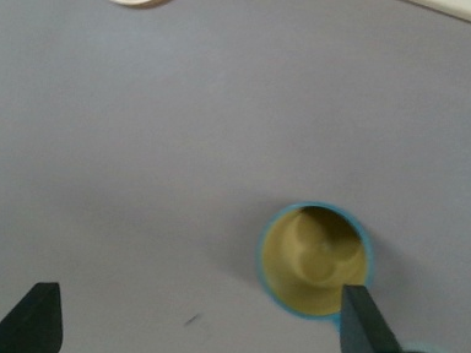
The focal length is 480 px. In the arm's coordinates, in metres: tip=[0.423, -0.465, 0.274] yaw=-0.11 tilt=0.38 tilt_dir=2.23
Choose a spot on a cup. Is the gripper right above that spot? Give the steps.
Cup: at (315, 250)
Where the gripper would land: (303, 253)
Offset right in the image ≈ 0.011 m
Offset up in the image ≈ 0.002 m
Image right, in the arm's axes = (cos(yaw), sin(yaw)) = (cos(-0.11), sin(-0.11)) = (0.994, -0.110)
Image up, in the arm's axes = (-sin(yaw), cos(yaw)) = (0.110, 0.994)
Move = offset right × image right + offset up × image up = 0.011 × (0.994, -0.110) + 0.002 × (0.110, 0.994) = (0.011, 0.001) m
New position = tip + move = (0.423, -0.465) + (0.011, 0.001) = (0.434, -0.464) m
Length of the move = √(0.011² + 0.001²) = 0.011 m
Lined up (within 0.02 m)? 0.011 < 0.02, so yes
